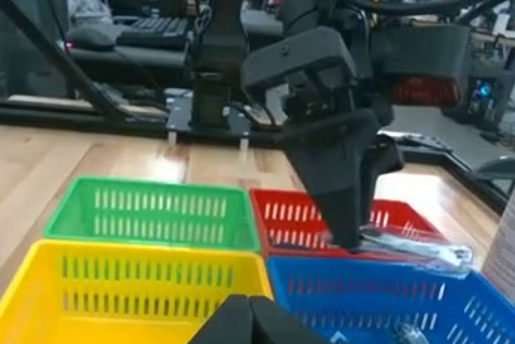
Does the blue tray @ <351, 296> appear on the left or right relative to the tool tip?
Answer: Confirmed: right.
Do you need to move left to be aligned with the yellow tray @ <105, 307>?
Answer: yes
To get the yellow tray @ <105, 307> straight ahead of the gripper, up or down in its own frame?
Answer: Shift down.
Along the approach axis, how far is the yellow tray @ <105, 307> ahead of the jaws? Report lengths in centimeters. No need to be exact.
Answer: Still 20 centimeters.
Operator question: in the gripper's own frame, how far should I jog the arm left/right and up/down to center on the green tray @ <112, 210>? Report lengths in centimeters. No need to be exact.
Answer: Go 10 centimeters left and 8 centimeters down.
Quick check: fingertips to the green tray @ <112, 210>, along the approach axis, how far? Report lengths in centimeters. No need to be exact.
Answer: Roughly 32 centimeters ahead of the tips.
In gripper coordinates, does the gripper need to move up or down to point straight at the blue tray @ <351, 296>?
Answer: Go down.
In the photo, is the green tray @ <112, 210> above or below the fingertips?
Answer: The green tray @ <112, 210> appears above the fingertips in the photo.
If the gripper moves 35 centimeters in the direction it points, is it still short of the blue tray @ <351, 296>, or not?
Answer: no
